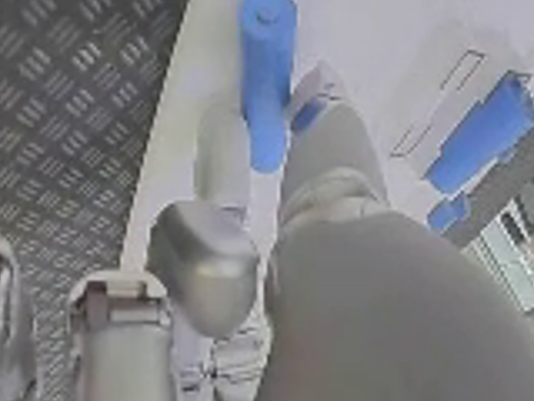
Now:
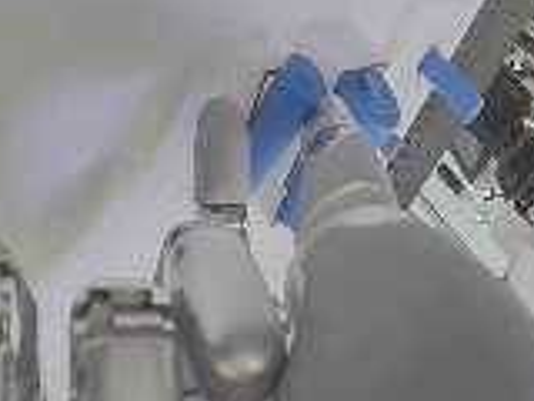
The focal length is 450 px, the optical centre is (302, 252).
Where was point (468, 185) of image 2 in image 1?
[528, 238]
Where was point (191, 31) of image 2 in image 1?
[431, 3]
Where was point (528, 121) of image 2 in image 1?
out of view
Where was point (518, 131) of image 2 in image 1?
out of view
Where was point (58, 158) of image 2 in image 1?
[333, 55]
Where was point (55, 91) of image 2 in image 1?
[355, 6]
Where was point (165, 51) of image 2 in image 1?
[414, 10]
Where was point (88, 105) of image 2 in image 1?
[365, 25]
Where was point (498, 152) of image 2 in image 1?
out of view
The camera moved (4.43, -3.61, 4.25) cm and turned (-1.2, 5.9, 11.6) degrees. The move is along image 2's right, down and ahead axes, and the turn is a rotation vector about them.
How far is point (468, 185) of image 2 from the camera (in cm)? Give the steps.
Same point in image 1: (528, 238)
Lens distortion: too large to triangulate
Estimated depth ≈ 207.4 cm
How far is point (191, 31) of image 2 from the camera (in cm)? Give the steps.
Same point in image 1: (431, 3)
Lens distortion: too large to triangulate
Estimated depth ≈ 11.0 cm
